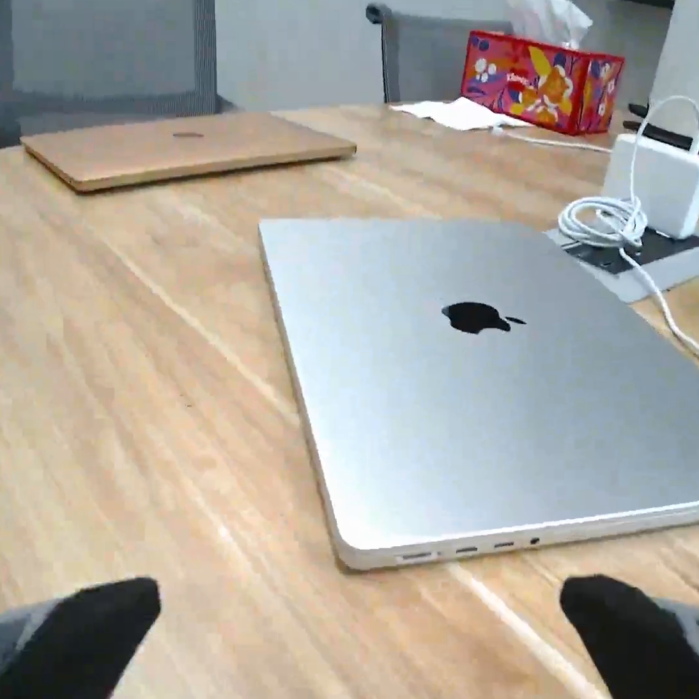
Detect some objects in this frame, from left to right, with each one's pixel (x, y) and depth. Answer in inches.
- gold laptop: [96, 158], 21.8 in
- gray mesh chair: [423, 57], 40.4 in
- white paper tissue: [460, 114], 36.3 in
- red tissue box: [561, 89], 34.4 in

